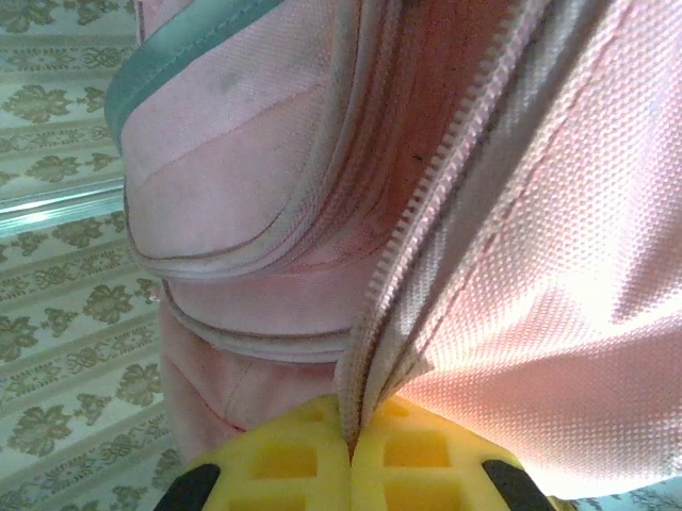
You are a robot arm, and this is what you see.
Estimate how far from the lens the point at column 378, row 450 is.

0.067 m

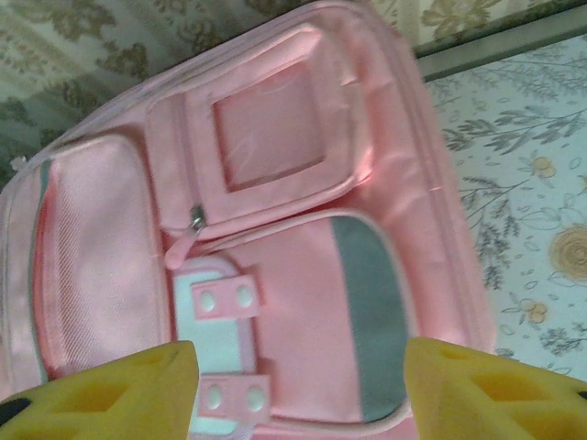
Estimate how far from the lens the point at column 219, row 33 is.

0.290 m

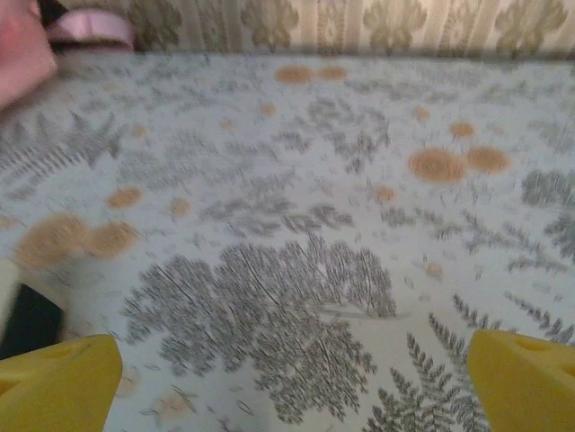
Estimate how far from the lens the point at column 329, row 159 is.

0.278 m

